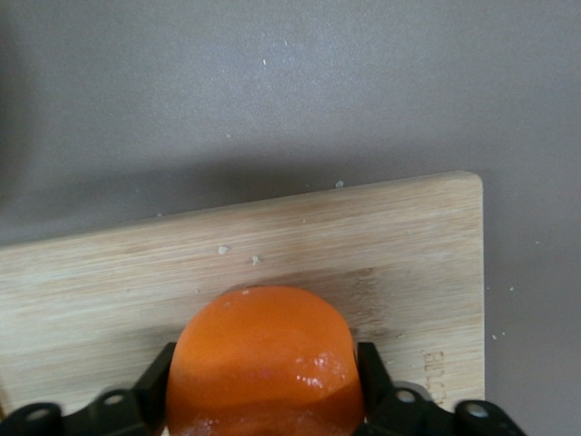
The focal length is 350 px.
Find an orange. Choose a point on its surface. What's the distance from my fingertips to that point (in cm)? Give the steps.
Where the fingertips would meet: pixel (271, 355), depth ≈ 16.4 cm
Orange: pixel (263, 362), depth ≈ 11.5 cm
Forward = object depth - fingertip depth = 11.5 - 16.4 = -4.9 cm
Right of the fingertips ≈ 0.1 cm
Down from the fingertips ≈ -1.6 cm
Total distance = √(forward² + right² + down²) = √((-4.9)² + 0.1² + (-1.6)²) = 5.2 cm
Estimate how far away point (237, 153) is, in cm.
15.4
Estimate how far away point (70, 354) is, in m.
0.158
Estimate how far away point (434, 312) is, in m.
0.163
